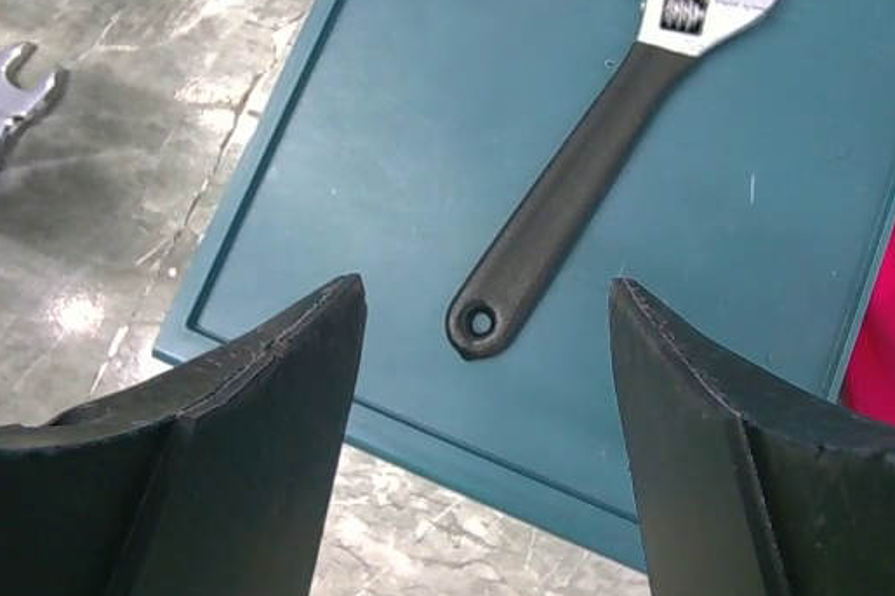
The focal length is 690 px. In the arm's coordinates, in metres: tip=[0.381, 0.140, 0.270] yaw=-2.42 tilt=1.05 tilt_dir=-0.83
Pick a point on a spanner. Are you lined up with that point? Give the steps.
Spanner: pixel (696, 4)
Spot straight below the gripper: (504, 307)
Error right in the picture ≈ 0.070 m
Error up in the picture ≈ 0.109 m
Picture right, in the arm's axes = (cos(yaw), sin(yaw)) = (cos(-2.42), sin(-2.42)) = (-0.751, -0.661)
Picture up, in the arm's axes = (-sin(yaw), cos(yaw)) = (0.661, -0.751)
Move = error right × picture right + error up × picture up = 0.070 × (-0.751, -0.661) + 0.109 × (0.661, -0.751) = (0.019, -0.128) m
New position = tip + move = (0.381, 0.140) + (0.019, -0.128) = (0.400, 0.012) m
Distance to move = √(0.019² + (-0.128)²) = 0.129 m
Lined up (within 0.02 m)? 0.129 ≥ 0.02, so no
